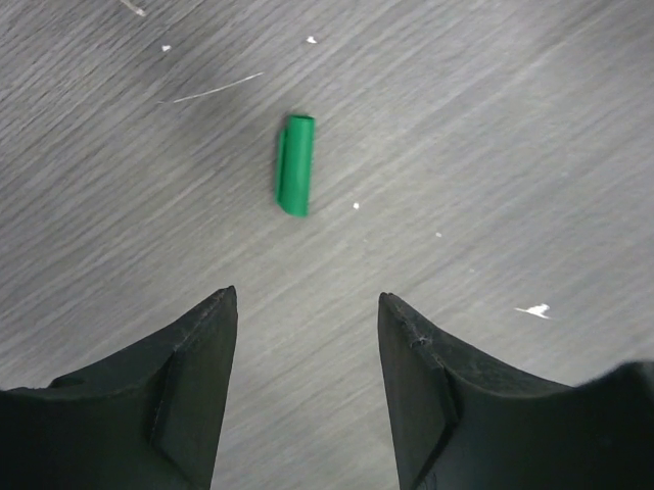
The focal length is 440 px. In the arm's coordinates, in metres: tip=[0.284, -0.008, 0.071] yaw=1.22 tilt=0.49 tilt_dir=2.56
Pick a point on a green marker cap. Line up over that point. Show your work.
Green marker cap: at (296, 135)
Spot straight below the gripper: (291, 234)
Error right in the picture: about 0.003 m
Error up in the picture: about 0.048 m
Picture right, in the arm's axes = (cos(yaw), sin(yaw)) = (cos(1.22), sin(1.22)) = (0.344, 0.939)
Picture up, in the arm's axes = (-sin(yaw), cos(yaw)) = (-0.939, 0.344)
Move = error right * picture right + error up * picture up = 0.003 * (0.344, 0.939) + 0.048 * (-0.939, 0.344) = (-0.044, 0.019) m
Target = tip + move = (0.284, -0.008) + (-0.044, 0.019) = (0.240, 0.011) m
Length of the move = sqrt((-0.044)^2 + 0.019^2) = 0.048 m
Lined up to begin with (within 0.02 m)? 0.048 >= 0.02, so no
